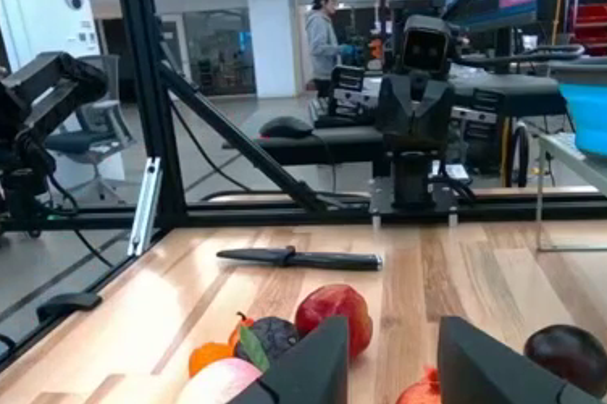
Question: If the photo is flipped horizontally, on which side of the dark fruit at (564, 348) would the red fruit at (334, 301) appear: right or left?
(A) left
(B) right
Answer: (B) right

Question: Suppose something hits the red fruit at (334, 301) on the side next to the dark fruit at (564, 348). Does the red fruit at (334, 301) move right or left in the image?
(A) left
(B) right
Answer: (A) left

